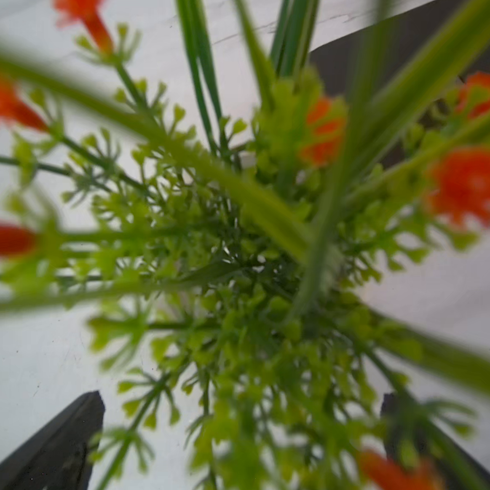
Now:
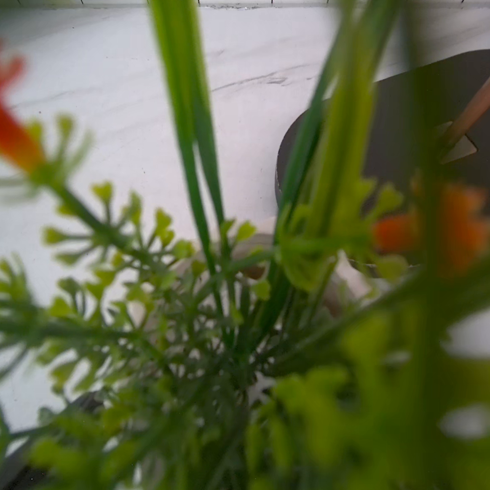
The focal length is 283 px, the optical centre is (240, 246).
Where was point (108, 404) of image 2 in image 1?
moved
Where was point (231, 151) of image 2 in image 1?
[235, 101]
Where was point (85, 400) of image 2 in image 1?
on the gripper
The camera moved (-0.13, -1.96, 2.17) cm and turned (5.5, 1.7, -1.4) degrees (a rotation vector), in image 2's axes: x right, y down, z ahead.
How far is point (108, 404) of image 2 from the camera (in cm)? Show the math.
Same point in image 1: it moved, so can't triangulate
Depth ≈ 8.3 cm
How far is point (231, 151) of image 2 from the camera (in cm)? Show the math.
Same point in image 1: (235, 101)
Lens distortion: small, but non-square pixels can throw off triangulation
Depth ≈ 20.9 cm
